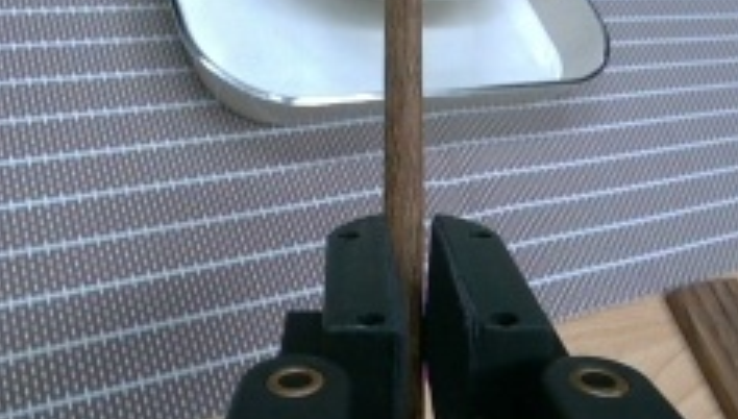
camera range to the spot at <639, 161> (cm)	25
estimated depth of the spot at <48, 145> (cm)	17
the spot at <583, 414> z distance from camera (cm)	7
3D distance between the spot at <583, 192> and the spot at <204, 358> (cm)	14
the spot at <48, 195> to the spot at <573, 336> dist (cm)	15
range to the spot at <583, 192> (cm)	23
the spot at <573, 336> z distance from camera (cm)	20
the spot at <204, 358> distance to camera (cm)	16
